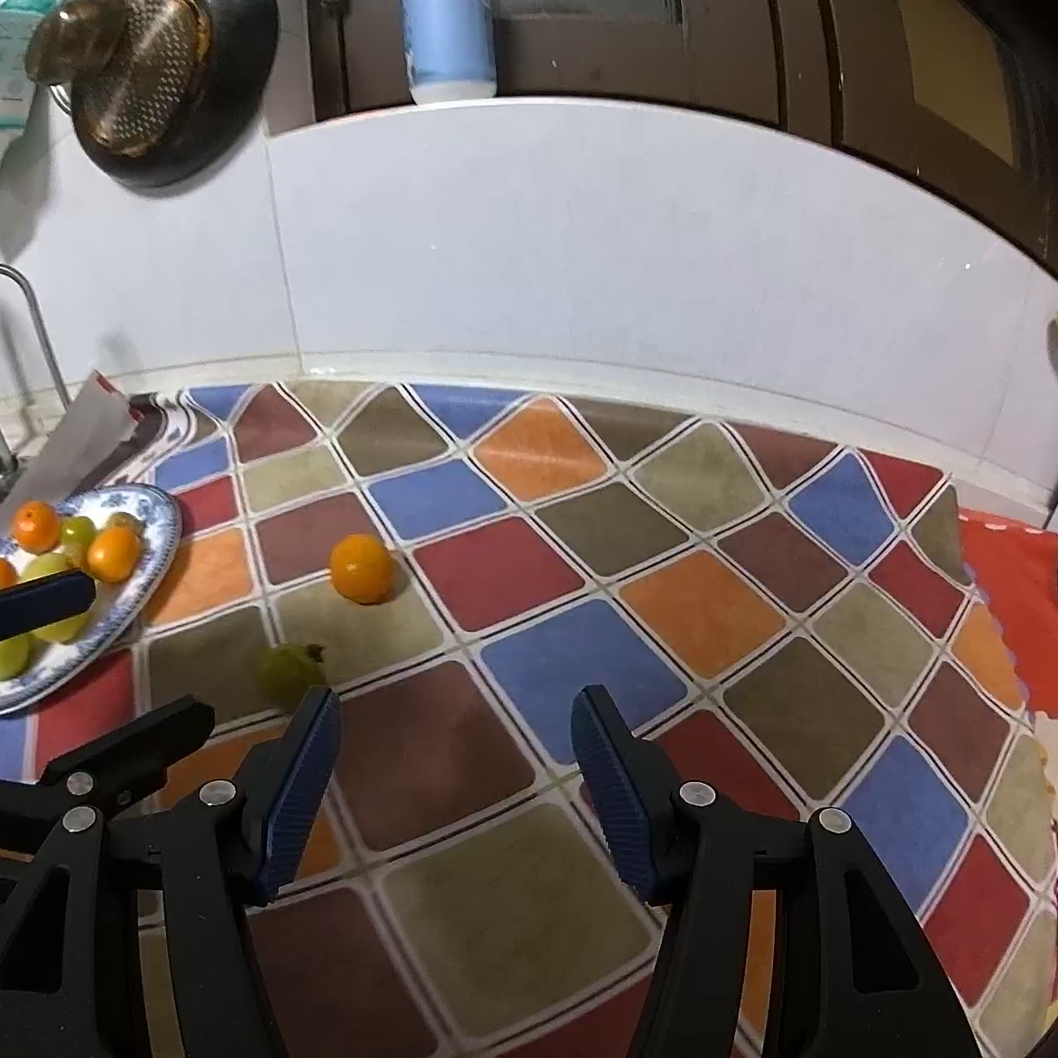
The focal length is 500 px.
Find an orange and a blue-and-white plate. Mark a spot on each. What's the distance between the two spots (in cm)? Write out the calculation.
Orange: at (360, 567), depth ≈ 23.0 cm
Blue-and-white plate: at (58, 662), depth ≈ 20.4 cm
Difference in the image plane ≈ 17.9 cm
Depth difference = 23.0 - 20.4 = 2.6 cm
Straight-line distance = sqrt(difference in the image plane^2 + depth difference^2) = sqrt(17.9^2 + 2.6^2) = 18.1 cm
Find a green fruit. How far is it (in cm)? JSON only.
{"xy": [288, 670], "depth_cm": 18.9}
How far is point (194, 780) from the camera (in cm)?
17.1
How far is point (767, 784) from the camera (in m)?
0.156
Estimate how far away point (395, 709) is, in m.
0.199
